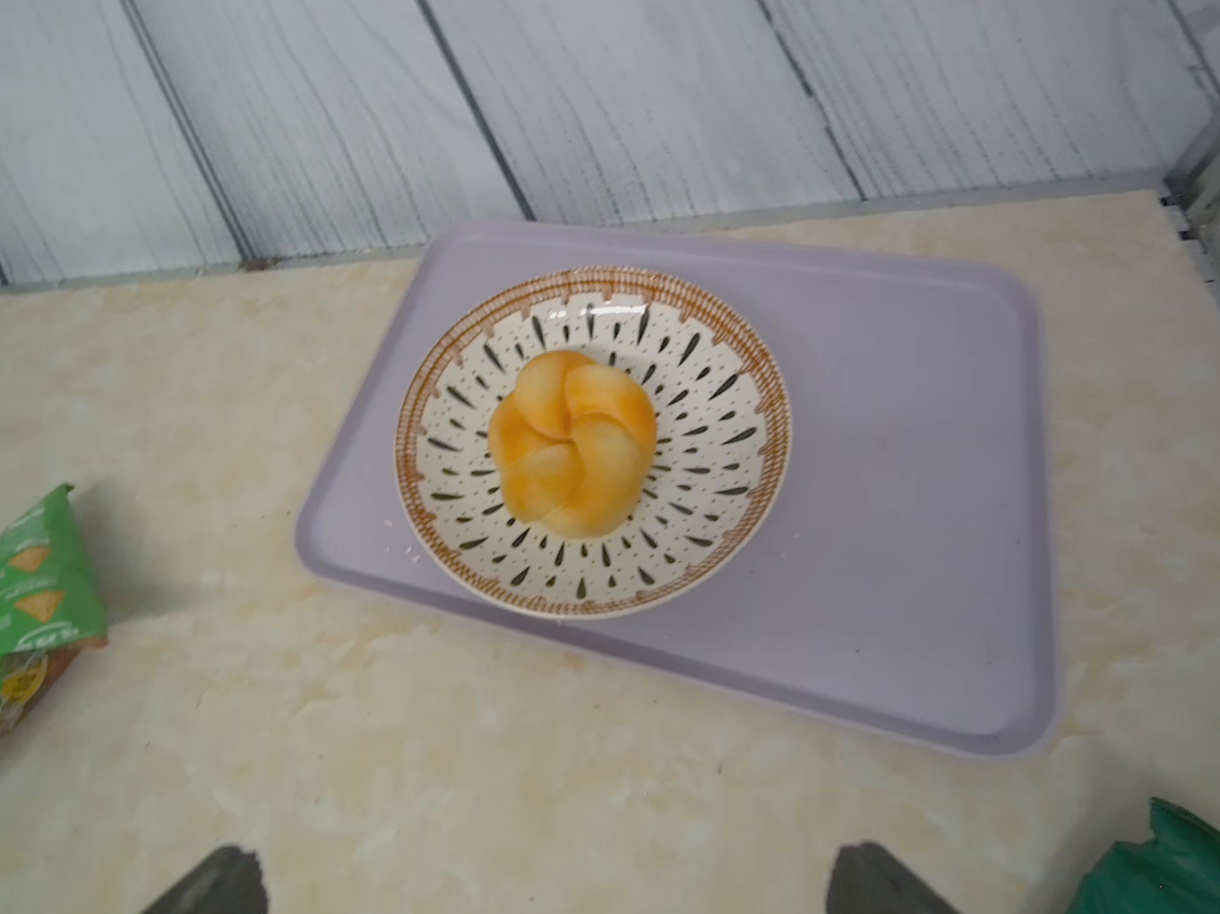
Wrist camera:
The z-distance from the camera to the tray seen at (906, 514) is 11.7 in.
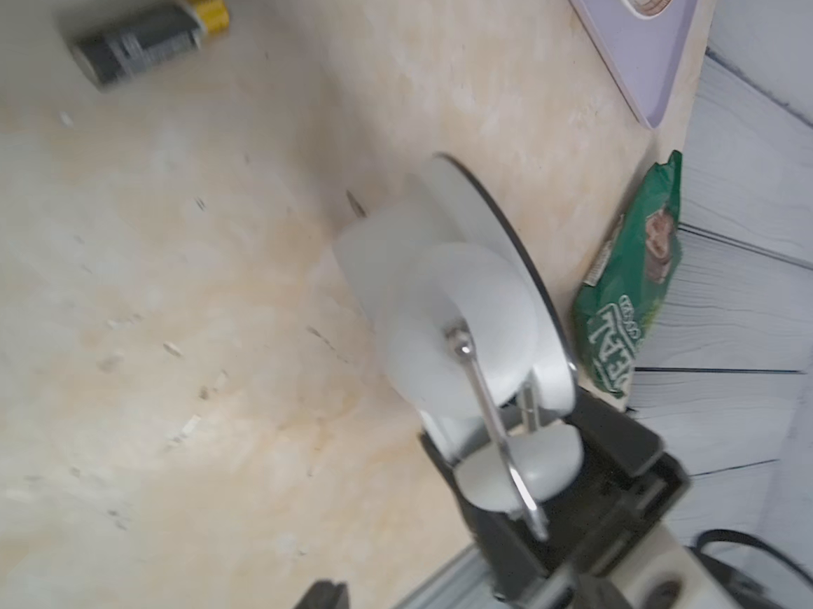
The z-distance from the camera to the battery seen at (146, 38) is 5.8 in.
